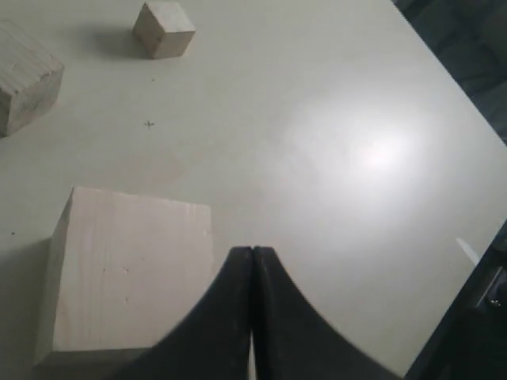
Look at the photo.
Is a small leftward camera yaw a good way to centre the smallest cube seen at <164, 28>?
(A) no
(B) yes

(B) yes

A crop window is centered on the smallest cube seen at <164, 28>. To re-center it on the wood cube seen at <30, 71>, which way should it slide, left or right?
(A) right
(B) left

(B) left

